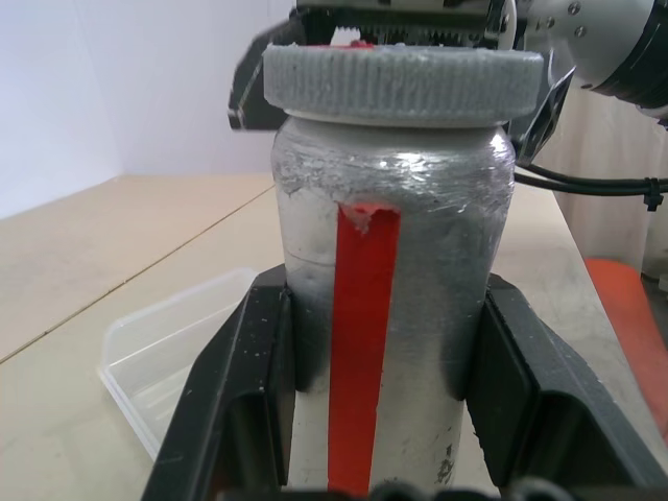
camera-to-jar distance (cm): 6.7
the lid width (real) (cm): 1.1
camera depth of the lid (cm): 5.8
